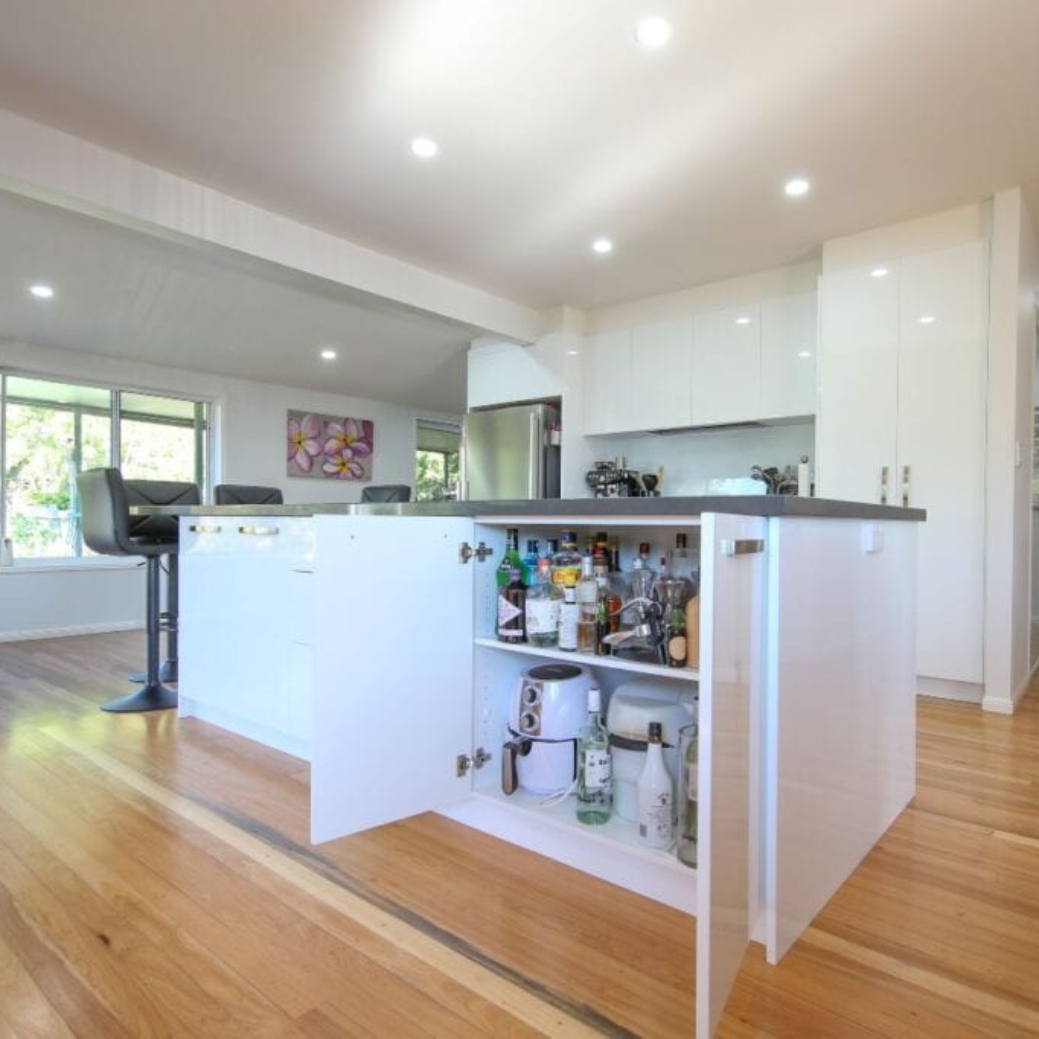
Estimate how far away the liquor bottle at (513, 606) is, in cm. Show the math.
Edge pixels: (514, 570), (512, 643)
Real span ≈ 17.8 cm
Apparent span = √((514 - 512)² + (643 - 570)²) = 73 px
Focal length ≈ 660 px
Depth = focal length · real span / apparent span = 660 · 17.8 / 73 = 160.9 cm
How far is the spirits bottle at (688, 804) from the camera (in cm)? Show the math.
Edge pixels: (689, 725), (687, 866)
Real span ≈ 29.6 cm
Apparent span = √((689 - 687)² + (866 - 725)²) = 141 px
Depth = focal length · real span / apparent span = 660 · 29.6 / 141 = 138.6 cm
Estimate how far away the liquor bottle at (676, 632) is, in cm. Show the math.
Edge pixels: (678, 607), (678, 667)
Real span ≈ 11.9 cm
Apparent span = 667 - 607 = 60 px
Depth = focal length · real span / apparent span = 660 · 11.9 / 60 = 130.9 cm
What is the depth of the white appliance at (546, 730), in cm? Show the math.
Edge pixels: (557, 663), (533, 796)
Real span ≈ 33.5 cm
Apparent span = √((557 - 533)² + (796 - 663)²) = 135 px
Depth = focal length · real span / apparent span = 660 · 33.5 / 135 = 163.8 cm
